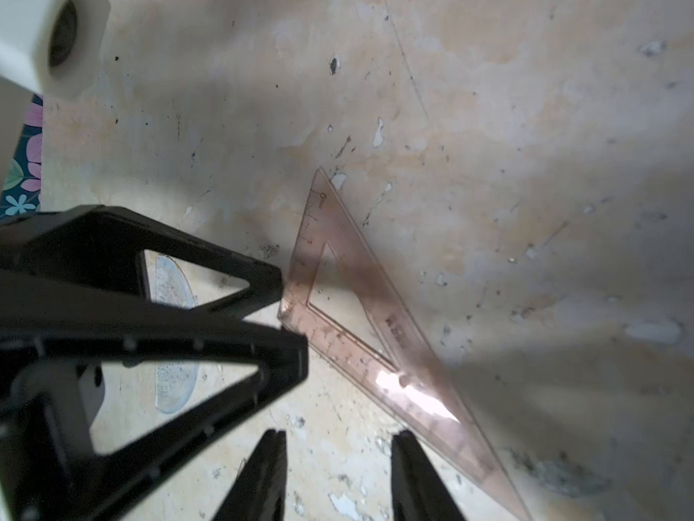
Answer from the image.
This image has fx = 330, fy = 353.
<question>Distance from the surface at (308, 302) to the surface at (375, 191)? (Unit: inches)</question>
<answer>around 2.2 inches</answer>
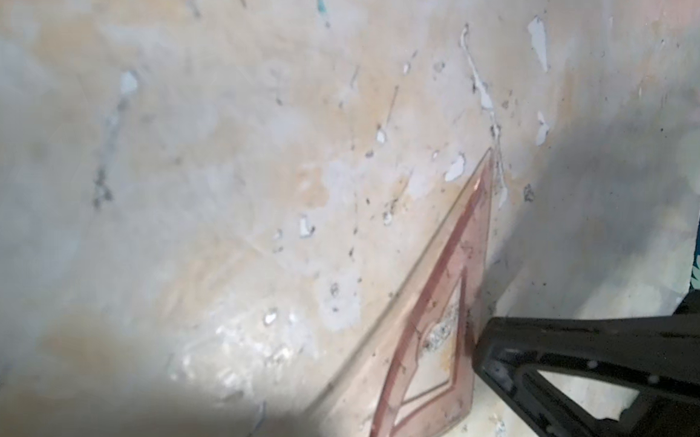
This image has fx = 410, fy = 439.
<question>Distance from the surface at (421, 408) to the surface at (187, 346)? (Unit: inches)</question>
<answer>around 3.1 inches</answer>
